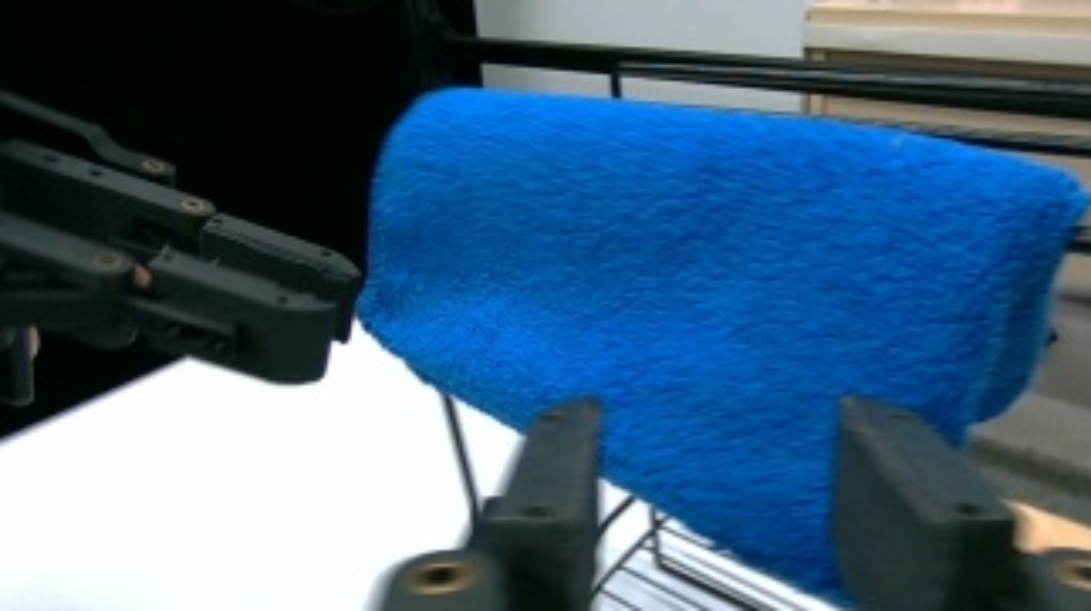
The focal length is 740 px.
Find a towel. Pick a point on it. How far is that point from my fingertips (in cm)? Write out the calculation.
Where the fingertips would meet: at (712, 447), depth ≈ 11.2 cm
Towel: at (711, 268), depth ≈ 14.3 cm
Forward = object depth − fingertip depth = 14.3 − 11.2 = 3.1 cm
Right of the fingertips ≈ 0.2 cm
Down from the fingertips ≈ -3.3 cm
Straight-line distance = √(forward² + right² + down²) = √(3.1² + 0.2² + (-3.3)²) = 4.5 cm
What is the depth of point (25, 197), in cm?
18.5
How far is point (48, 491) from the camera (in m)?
0.499
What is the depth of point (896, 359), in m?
0.124
